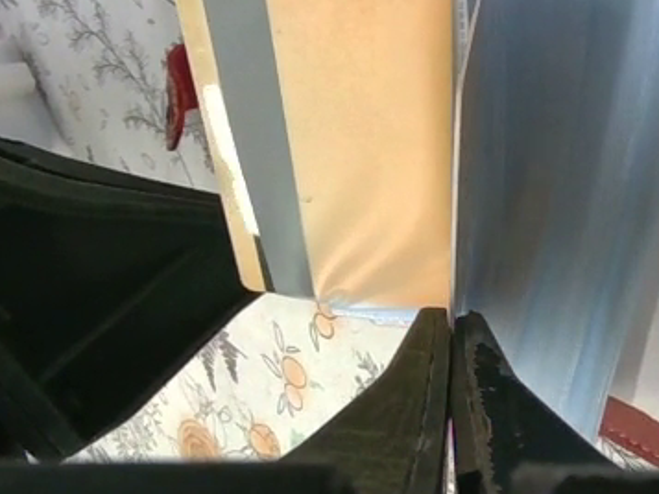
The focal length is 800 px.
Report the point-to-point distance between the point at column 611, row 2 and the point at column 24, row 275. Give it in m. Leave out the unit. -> 0.137
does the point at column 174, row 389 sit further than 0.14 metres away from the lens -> Yes
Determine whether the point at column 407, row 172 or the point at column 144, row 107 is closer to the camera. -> point at column 407, row 172
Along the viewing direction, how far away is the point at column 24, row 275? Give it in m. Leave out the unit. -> 0.188
